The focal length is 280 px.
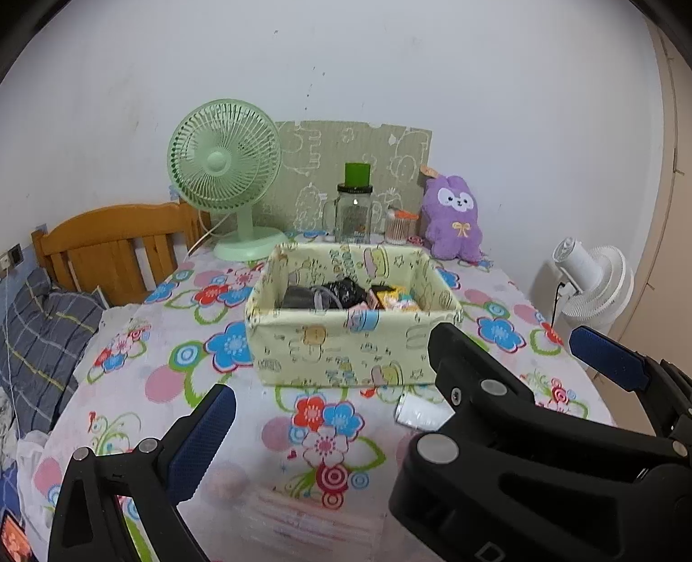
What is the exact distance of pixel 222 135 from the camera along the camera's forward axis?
1.270 ft

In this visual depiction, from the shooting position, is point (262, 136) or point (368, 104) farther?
point (368, 104)

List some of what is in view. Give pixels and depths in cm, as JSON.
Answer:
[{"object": "wooden headboard", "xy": [116, 244], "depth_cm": 65.9}, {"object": "small swab holder", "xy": [399, 226], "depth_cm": 62.3}, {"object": "purple plush rabbit", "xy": [455, 217], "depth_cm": 56.9}, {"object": "green lid", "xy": [357, 175], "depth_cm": 52.3}, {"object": "pale yellow fabric box", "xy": [353, 353], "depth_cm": 24.6}, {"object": "green desk fan", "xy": [224, 172], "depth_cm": 41.6}]

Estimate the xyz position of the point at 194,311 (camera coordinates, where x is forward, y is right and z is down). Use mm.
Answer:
(383, -235, 42)

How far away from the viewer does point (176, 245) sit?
27.65 inches

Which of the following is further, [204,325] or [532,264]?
[532,264]

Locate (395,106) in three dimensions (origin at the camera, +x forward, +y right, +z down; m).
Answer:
(0.565, 0.114, -0.420)

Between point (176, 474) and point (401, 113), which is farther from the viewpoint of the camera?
point (401, 113)

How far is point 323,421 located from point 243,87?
2.326 ft

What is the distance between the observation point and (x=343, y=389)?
27.1 centimetres

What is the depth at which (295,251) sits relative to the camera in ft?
1.162

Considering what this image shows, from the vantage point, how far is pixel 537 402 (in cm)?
24.5

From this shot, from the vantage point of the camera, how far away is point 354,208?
1.783 feet

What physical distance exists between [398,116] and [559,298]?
2.161 ft

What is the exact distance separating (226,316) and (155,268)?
0.538 m

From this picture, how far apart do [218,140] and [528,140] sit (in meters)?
0.755

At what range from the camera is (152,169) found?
59.4 cm

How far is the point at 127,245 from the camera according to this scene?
66.6 cm
